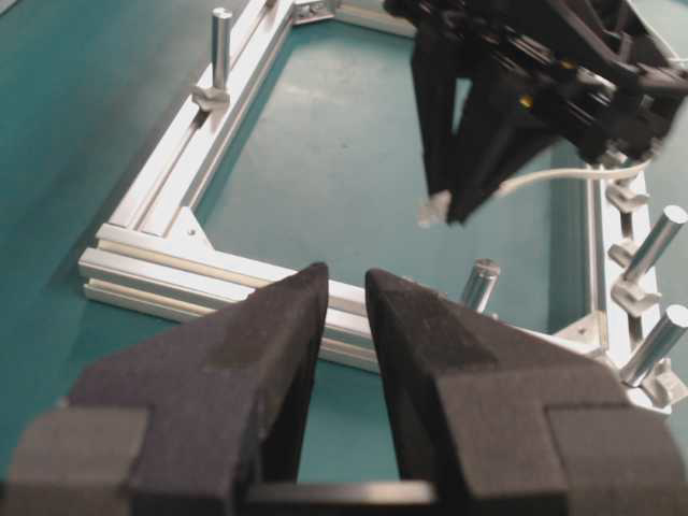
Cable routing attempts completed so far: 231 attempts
Prompt: Depth-wise, which is further back, the spot at [18, 393] or the spot at [66, 186]?
Response: the spot at [66, 186]

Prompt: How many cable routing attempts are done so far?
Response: 231 attempts have been completed so far.

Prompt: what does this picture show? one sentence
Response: A wrist-camera view of a metal rail frame with posts on a green surface, with another black gripper handling a pale cable above it.

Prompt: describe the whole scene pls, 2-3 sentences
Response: A silver metal rail frame with several upright cylindrical posts sits on a dark green surface. A second black gripper reaches in from the top right, holding a whitish tip with a pale cable running off to the right. The dark jaws of the camera's own gripper fill the bottom of the view.

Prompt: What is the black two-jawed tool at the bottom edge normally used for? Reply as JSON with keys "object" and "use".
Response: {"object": "black two-jawed gripper", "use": "grasping and holding objects"}

Prompt: Seen from the camera, which is farther off, the spot at [32, 498] or the spot at [103, 246]?
Response: The spot at [103, 246] is more distant.

Prompt: Which of these two is further from the camera: the spot at [166, 247], the spot at [635, 226]?
Response: The more distant is the spot at [635, 226].

Prompt: please estimate depth for the grey post at [478, 284]
Response: 307mm or so.

